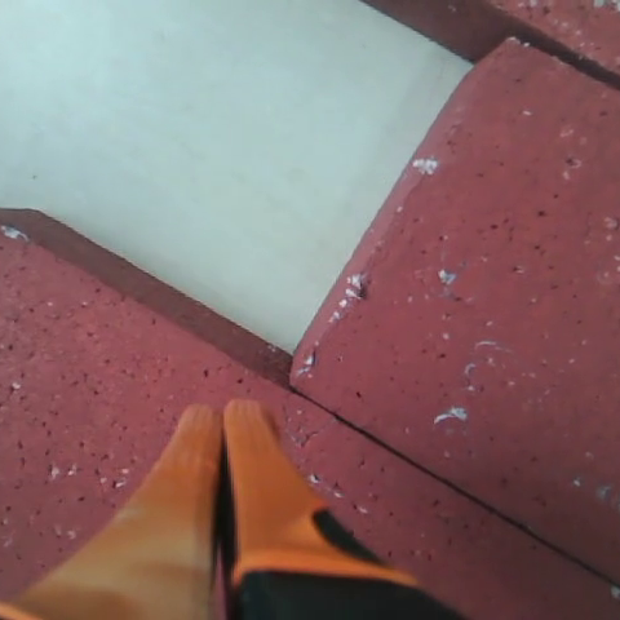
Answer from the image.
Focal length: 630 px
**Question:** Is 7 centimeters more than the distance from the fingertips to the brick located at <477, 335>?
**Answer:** No.

